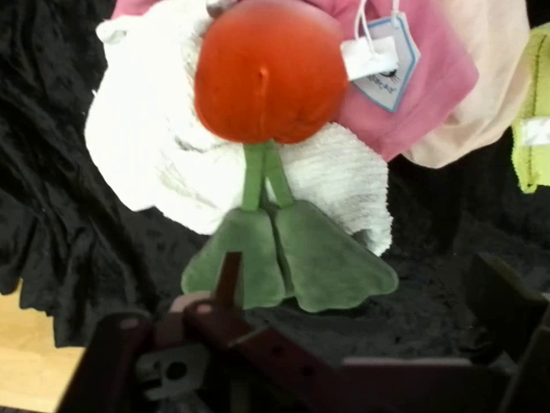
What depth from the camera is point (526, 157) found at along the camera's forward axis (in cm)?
28.4

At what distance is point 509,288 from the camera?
0.432 ft

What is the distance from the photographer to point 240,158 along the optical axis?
0.247 metres

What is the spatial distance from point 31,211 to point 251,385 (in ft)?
1.019

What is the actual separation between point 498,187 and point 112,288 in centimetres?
31.1

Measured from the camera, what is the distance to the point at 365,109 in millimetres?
236

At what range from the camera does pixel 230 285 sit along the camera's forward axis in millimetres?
129

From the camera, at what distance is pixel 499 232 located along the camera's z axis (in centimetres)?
30.6

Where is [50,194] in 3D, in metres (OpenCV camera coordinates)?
(-0.164, -0.009, 0.309)

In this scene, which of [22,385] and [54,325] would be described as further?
[22,385]

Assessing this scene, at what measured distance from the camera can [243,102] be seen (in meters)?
0.201

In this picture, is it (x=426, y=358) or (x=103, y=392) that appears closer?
(x=103, y=392)

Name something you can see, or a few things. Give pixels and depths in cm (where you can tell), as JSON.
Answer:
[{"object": "white cloth", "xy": [138, 126]}, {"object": "round red-orange plush toy", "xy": [270, 71], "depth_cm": 19.2}]

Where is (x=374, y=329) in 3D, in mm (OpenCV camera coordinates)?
(82, 101, 345)

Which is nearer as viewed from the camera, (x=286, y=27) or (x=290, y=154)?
(x=286, y=27)

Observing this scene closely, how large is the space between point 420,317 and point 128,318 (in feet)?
0.929

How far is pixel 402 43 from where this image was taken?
0.634 feet

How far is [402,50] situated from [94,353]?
0.177 m
